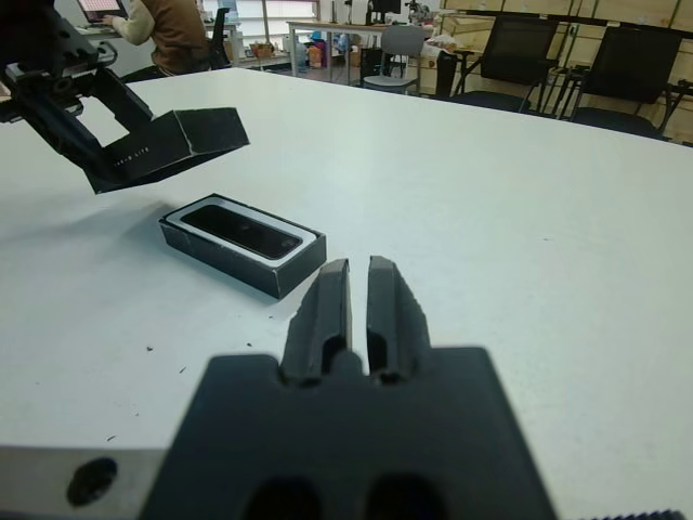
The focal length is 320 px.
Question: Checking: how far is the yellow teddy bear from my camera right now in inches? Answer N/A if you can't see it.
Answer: N/A

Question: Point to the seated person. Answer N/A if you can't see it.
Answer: (x=174, y=27)

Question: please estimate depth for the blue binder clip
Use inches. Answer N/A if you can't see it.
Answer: N/A

